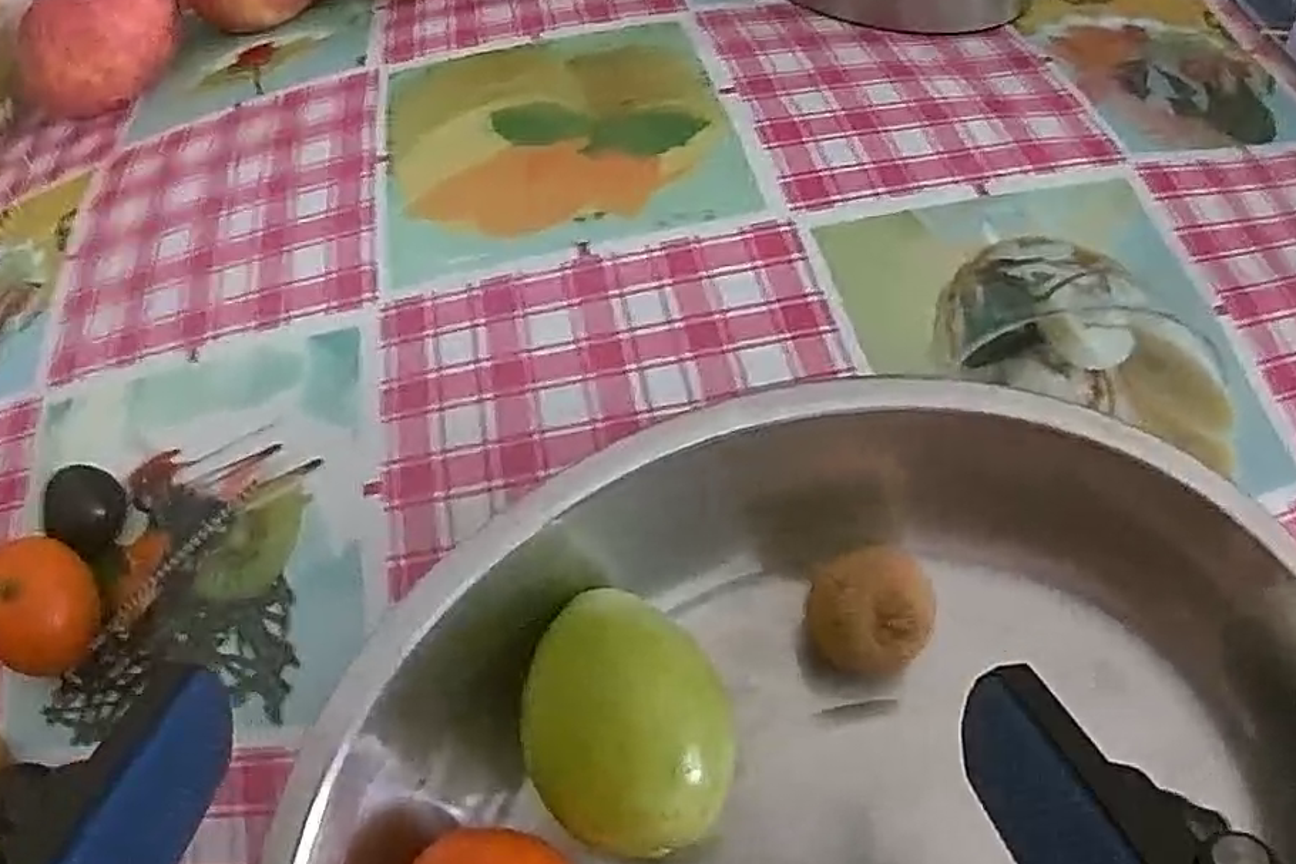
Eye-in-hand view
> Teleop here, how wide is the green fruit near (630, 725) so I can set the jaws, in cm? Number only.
4.0
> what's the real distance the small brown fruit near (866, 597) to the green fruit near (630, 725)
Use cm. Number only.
5.3
